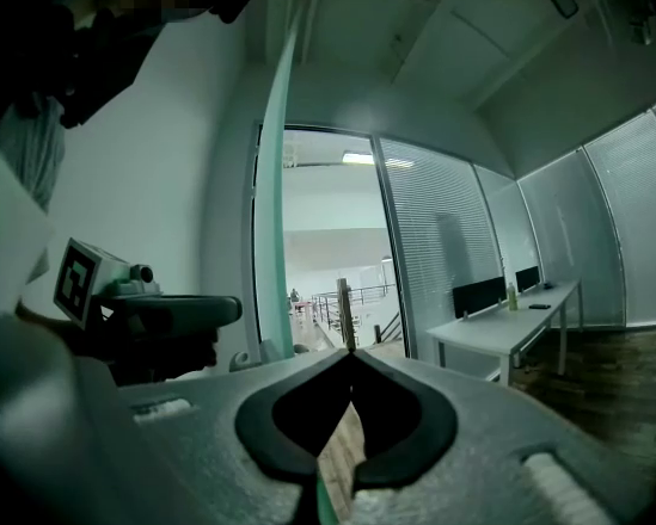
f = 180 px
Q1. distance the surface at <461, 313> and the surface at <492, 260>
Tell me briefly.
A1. That's roughly 0.712 m.

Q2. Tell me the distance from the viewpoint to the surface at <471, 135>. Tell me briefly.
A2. The camera is 1.497 m from the surface at <471, 135>.

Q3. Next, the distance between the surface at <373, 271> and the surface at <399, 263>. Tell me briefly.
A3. My estimate is 2.150 m.

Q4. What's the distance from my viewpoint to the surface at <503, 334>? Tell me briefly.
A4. 0.622 m from the camera.

